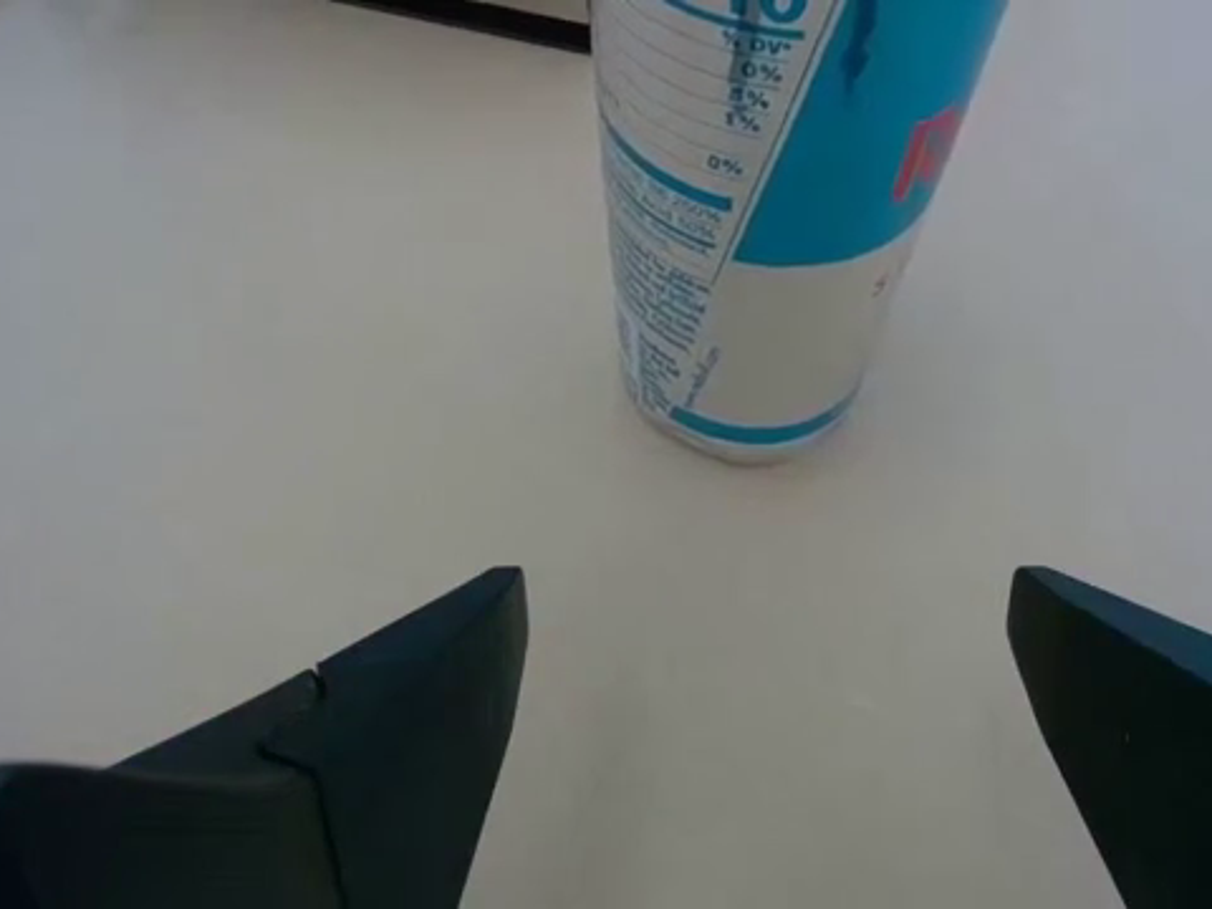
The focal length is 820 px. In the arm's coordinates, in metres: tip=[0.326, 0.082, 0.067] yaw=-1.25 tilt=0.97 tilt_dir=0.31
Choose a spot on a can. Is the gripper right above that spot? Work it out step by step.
Can: at (778, 102)
Spot straight below the gripper: (749, 720)
Error right in the picture ≈ 0.000 m
Error up in the picture ≈ 0.043 m
Picture right, in the arm's axes = (cos(yaw), sin(yaw)) = (cos(-1.25), sin(-1.25)) = (0.315, -0.949)
Picture up, in the arm's axes = (-sin(yaw), cos(yaw)) = (0.949, 0.315)
Move = error right × picture right + error up × picture up = 0.000 × (0.315, -0.949) + 0.043 × (0.949, 0.315) = (0.041, 0.014) m
Goal = tip + move = (0.326, 0.082) + (0.041, 0.014) = (0.367, 0.096) m
Distance to move = √(0.041² + 0.014²) = 0.043 m
Lined up (within 0.02 m)? 0.043 ≥ 0.02, so no
